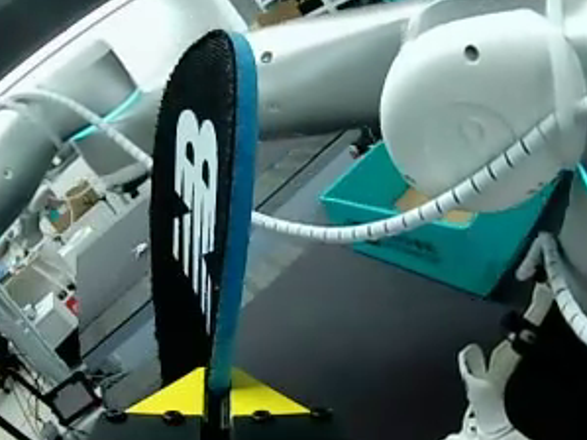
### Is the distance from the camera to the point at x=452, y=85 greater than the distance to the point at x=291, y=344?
nope

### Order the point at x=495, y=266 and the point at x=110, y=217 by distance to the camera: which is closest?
point at x=495, y=266

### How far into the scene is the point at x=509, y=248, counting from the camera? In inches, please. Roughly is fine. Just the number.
23

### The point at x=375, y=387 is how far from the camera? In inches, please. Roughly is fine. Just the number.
22

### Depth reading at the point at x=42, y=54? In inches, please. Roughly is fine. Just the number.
146

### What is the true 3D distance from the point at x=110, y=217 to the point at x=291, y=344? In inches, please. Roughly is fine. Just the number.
153

